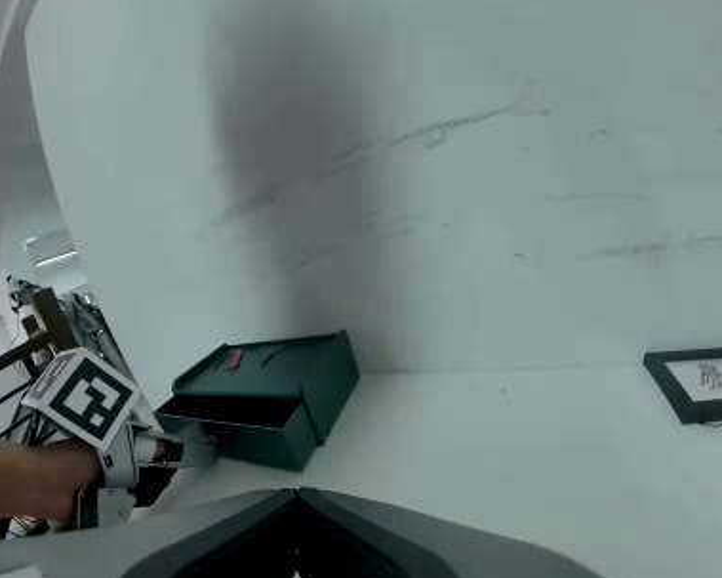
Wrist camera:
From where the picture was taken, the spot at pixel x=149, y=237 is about 0.486 m away.
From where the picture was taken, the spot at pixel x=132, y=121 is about 0.413 m away.
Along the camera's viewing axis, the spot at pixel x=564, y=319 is 0.306 m out.
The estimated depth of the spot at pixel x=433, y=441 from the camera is 0.261 m.
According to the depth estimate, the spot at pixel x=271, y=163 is 0.365 m from the camera.
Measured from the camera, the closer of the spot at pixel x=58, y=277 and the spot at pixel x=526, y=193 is the spot at pixel x=526, y=193.
